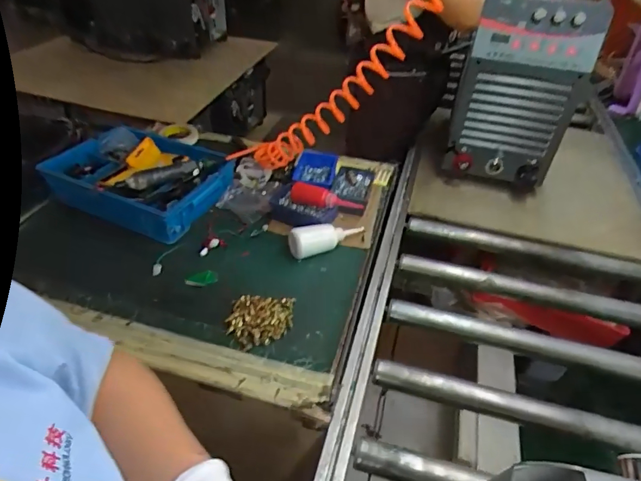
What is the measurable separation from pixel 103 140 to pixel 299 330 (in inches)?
31.43

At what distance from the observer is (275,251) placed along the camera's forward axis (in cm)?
96.2

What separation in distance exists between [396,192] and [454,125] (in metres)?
0.230

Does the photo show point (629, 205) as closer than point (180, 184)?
No

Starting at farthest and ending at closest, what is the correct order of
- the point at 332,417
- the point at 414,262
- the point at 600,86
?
1. the point at 600,86
2. the point at 414,262
3. the point at 332,417

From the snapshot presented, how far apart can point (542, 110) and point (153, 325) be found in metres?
1.001

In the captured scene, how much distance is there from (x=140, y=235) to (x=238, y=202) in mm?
248

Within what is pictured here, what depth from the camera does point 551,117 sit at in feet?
3.466

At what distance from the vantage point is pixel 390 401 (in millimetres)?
1477

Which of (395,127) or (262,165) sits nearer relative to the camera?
(262,165)

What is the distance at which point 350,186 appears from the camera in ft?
3.604

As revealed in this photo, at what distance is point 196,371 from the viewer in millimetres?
706

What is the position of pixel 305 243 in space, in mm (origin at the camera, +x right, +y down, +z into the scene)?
(-32, 6, 940)

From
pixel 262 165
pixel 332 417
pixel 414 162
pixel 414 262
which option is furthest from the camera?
pixel 414 162

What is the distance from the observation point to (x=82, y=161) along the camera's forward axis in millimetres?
1117

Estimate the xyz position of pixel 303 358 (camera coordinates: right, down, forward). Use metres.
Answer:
(-0.029, 0.198, 0.728)

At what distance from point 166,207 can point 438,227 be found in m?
0.642

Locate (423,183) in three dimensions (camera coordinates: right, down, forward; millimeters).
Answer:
(296, -166, 1259)

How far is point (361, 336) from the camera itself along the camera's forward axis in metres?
0.799

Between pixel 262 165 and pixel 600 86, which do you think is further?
pixel 600 86

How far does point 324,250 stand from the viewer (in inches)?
37.64

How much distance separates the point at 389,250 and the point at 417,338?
469 millimetres

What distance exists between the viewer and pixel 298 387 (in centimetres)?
69.6
